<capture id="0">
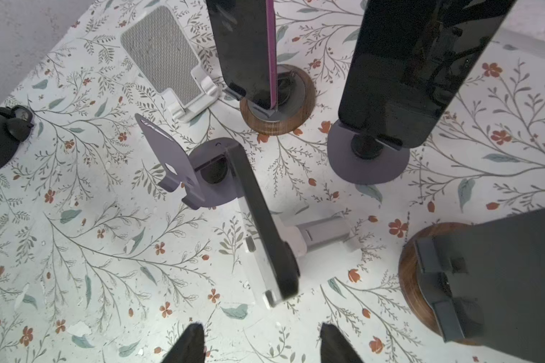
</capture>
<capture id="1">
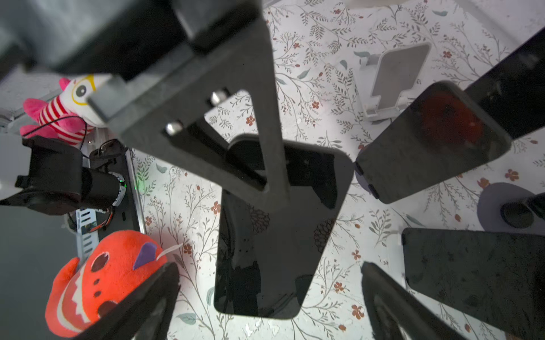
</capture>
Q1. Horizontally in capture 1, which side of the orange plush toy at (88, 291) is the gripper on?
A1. Right

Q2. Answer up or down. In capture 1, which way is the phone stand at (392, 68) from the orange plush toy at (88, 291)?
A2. Up

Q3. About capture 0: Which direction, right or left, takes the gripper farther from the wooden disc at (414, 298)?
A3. Left

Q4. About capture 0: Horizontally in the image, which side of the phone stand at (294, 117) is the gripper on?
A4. Left

